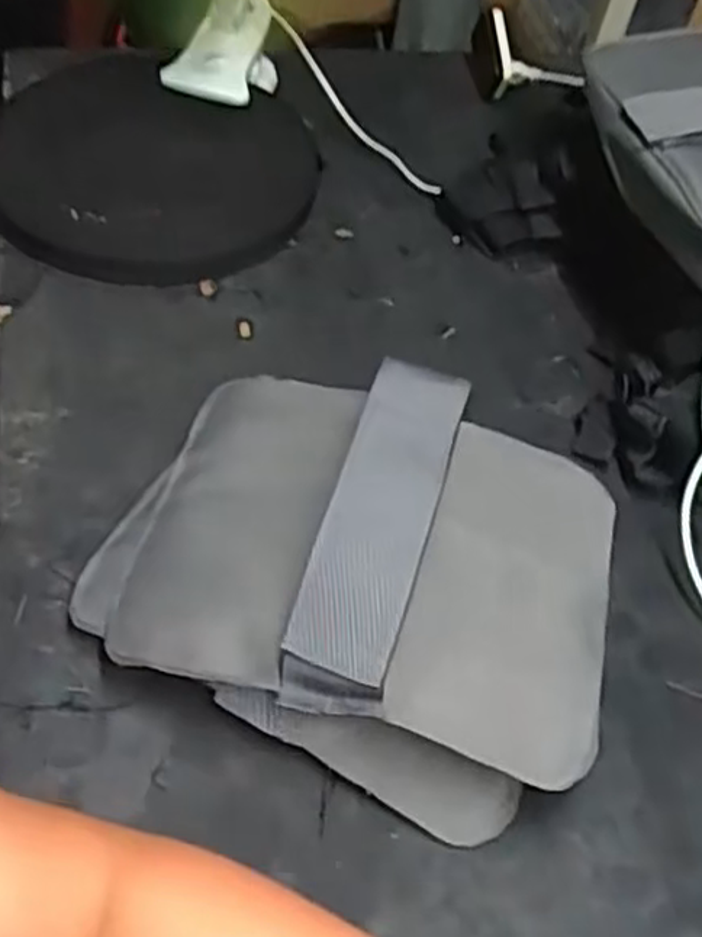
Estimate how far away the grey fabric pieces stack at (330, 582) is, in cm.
52.6
